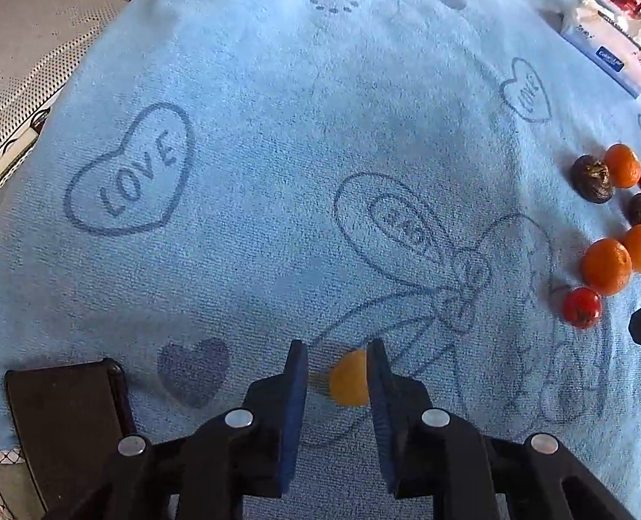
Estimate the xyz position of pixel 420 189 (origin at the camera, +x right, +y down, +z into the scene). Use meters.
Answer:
(0.060, -0.043, 0.207)

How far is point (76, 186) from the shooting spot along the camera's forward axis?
0.484ft

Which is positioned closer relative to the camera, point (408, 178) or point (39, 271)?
point (39, 271)

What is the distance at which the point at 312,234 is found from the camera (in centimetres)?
18.7

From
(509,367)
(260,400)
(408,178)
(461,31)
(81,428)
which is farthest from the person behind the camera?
(461,31)

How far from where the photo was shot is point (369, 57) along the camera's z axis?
232 mm

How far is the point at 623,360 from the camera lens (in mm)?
183

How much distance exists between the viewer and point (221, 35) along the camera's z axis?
189 millimetres

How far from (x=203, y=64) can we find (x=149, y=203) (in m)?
0.09

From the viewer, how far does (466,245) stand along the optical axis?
20.0 centimetres

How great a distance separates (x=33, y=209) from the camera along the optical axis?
140 mm

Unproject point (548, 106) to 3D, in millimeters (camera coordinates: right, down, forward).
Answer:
(200, -136, 247)

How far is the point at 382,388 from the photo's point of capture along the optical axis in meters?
0.10

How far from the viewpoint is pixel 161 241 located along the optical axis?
6.37 inches

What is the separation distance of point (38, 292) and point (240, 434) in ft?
0.46

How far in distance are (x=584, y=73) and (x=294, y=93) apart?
0.32 metres

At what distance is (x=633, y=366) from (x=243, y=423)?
10.84 inches

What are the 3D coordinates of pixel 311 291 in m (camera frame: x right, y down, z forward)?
(-0.004, 0.016, 0.179)

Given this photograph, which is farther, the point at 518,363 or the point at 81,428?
the point at 518,363

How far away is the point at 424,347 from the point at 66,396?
185 millimetres

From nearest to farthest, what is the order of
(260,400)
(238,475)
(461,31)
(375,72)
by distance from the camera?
(238,475) → (260,400) → (375,72) → (461,31)

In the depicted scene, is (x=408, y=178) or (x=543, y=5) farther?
(x=543, y=5)

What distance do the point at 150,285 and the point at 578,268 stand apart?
0.27m
